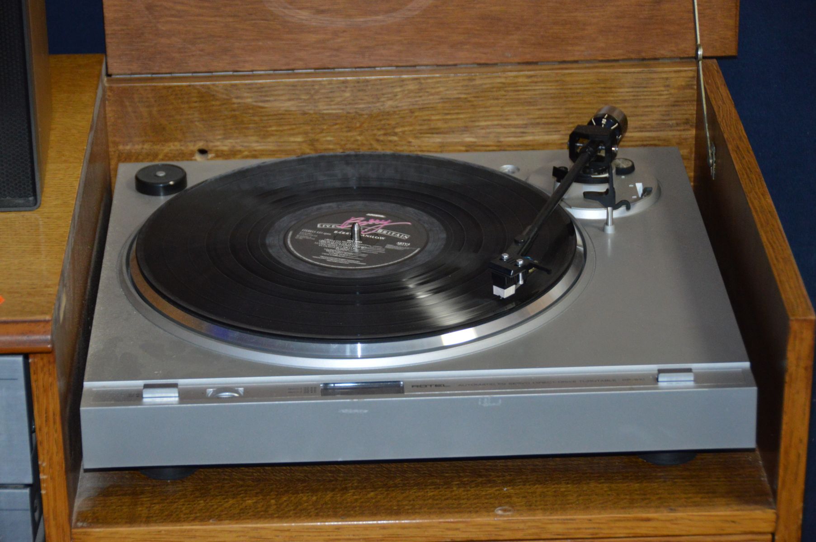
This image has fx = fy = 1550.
Farther one, the turntable foot @ (168,473) or the black puck @ (161,179)?
black puck
Farther one, the turntable platter @ (343,247) or the silver turntable plinth @ (448,383)?
turntable platter
Farther one, the surface at (231,18) or the surface at (315,367)?
surface at (231,18)
